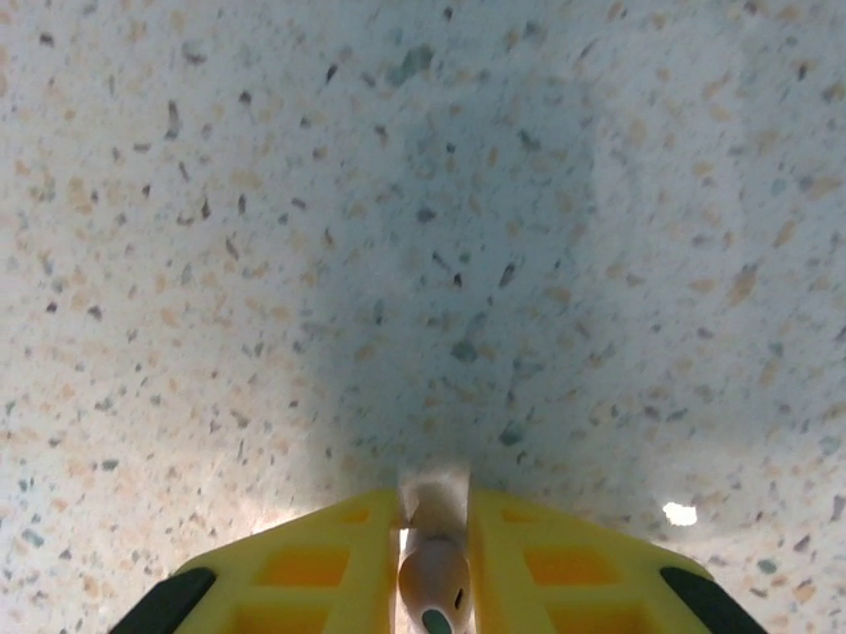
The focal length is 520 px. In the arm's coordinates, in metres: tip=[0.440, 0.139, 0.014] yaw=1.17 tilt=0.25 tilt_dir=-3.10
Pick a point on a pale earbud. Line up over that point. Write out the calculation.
Pale earbud: at (435, 576)
Where the gripper would land: (433, 509)
Gap right in the picture ≈ 0.001 m
Gap up in the picture ≈ -0.008 m
Picture right, in the arm's axes = (cos(yaw), sin(yaw)) = (cos(1.17), sin(1.17)) = (0.390, 0.921)
Picture up, in the arm's axes = (-sin(yaw), cos(yaw)) = (-0.921, 0.390)
Move = gap right * picture right + gap up * picture up = 0.001 * (0.390, 0.921) + (-0.008) * (-0.921, 0.390) = (0.008, -0.002) m
Goal = tip + move = (0.440, 0.139) + (0.008, -0.002) = (0.448, 0.137) m
Length of the move = sqrt(0.008^2 + (-0.002)^2) = 0.008 m
Lined up before the move (within 0.02 m)? 0.008 < 0.02, so yes
